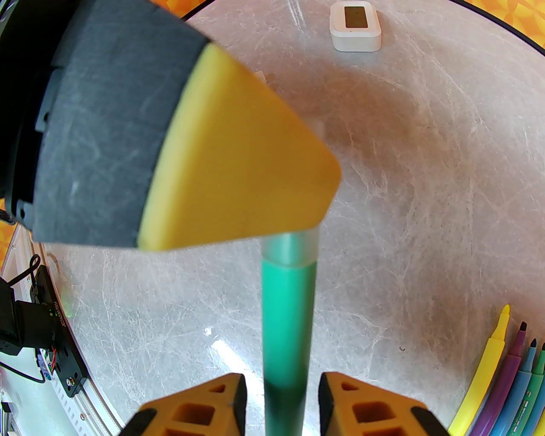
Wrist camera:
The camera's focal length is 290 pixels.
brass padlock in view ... False.
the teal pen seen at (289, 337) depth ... 7.6 centimeters.
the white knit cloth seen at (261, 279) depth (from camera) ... Not in view.
